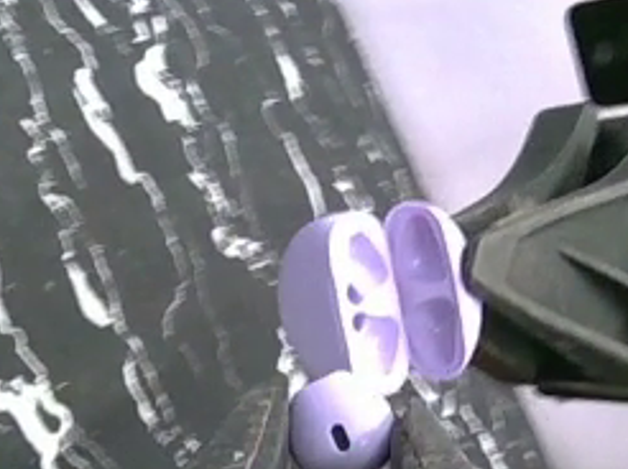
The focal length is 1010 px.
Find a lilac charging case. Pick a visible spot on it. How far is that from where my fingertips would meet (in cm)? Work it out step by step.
Where the fingertips would meet: pixel (339, 422), depth ~ 14.9 cm
Lilac charging case: pixel (379, 307), depth ~ 25.9 cm
Ahead = object depth - fingertip depth = 25.9 - 14.9 = 11.0 cm
Right of the fingertips ~ 0.9 cm
Down from the fingertips ~ -1.6 cm
Straight-line distance = sqrt(ahead**2 + right**2 + down**2) = sqrt(11.0**2 + 0.9**2 + (-1.6)**2) = 11.2 cm
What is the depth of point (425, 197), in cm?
68.3
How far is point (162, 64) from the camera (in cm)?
47.2
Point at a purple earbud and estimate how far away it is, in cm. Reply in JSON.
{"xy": [338, 416], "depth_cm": 14.1}
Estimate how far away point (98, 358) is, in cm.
37.2
